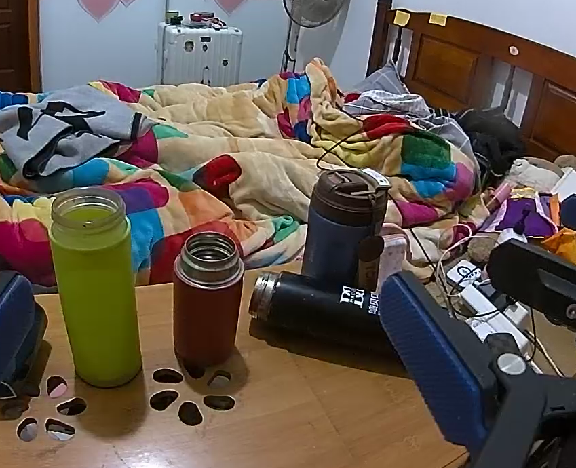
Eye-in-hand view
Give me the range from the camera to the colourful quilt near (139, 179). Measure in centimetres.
73.9
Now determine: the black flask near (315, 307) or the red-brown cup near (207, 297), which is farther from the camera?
black flask
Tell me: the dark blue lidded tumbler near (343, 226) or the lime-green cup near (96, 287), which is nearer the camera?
lime-green cup
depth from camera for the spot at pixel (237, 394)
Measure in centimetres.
37.3
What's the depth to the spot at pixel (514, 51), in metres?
1.179
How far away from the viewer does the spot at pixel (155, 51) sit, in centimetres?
205.8
